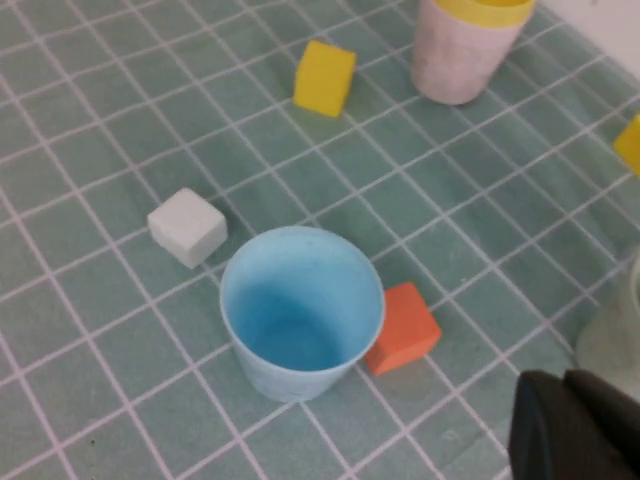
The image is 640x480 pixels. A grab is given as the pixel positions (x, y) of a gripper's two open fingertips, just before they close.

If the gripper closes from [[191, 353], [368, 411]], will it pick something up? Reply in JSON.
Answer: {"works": false, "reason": "slips"}

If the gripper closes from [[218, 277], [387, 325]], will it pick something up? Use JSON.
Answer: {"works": true}

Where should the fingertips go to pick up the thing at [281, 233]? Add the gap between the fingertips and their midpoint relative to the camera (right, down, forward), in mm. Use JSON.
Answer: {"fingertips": [[212, 293], [385, 338]], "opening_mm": 90, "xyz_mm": [-7, 34, 305]}

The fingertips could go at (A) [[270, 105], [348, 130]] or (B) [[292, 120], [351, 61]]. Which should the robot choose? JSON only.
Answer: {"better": "B", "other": "misses"}

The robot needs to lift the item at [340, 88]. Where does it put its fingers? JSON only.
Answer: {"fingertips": [[286, 76], [360, 102]]}

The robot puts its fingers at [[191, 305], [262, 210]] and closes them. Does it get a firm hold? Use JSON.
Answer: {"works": false, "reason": "slips"}

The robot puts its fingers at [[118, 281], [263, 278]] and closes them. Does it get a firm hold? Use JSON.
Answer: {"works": false, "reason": "slips"}

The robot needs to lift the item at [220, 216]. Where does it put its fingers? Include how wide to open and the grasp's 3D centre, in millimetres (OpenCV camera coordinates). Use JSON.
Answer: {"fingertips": [[118, 238], [257, 230]], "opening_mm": 86, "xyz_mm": [-78, -9, 386]}

